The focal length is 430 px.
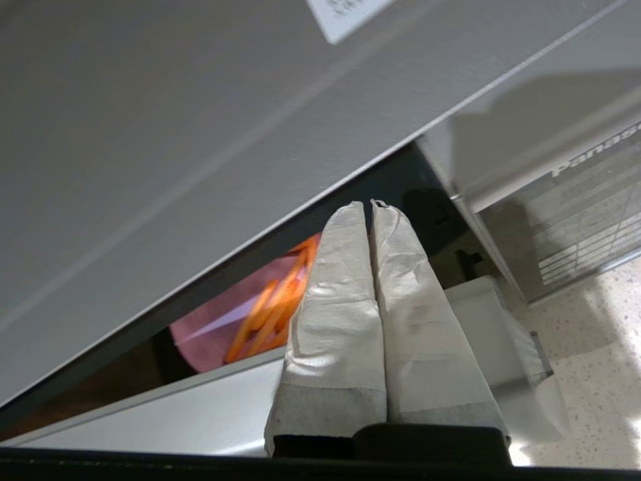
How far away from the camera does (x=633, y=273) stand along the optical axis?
0.337 metres

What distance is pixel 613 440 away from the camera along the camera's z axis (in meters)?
0.317

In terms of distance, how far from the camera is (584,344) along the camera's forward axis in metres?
0.339

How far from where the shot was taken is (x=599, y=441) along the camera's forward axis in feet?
1.053

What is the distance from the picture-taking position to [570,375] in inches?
13.36

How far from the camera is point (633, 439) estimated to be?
1.020 ft
